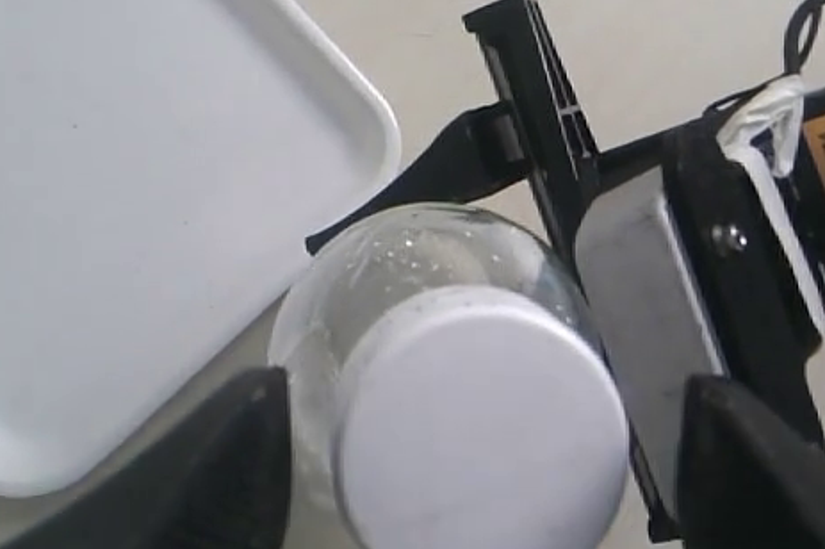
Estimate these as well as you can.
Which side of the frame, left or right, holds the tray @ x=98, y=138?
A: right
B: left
B
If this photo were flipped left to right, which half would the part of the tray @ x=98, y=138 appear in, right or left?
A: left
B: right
B
